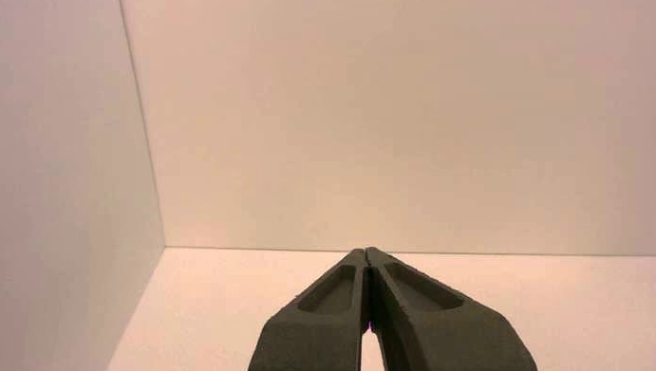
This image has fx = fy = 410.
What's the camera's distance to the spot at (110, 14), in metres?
~0.513 m
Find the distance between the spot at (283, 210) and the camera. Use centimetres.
~68.0 cm
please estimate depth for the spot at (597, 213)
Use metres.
~0.694 m
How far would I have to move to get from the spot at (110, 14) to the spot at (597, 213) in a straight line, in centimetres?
~79.8 cm
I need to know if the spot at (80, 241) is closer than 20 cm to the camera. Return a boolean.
false
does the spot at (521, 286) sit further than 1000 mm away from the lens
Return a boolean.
false
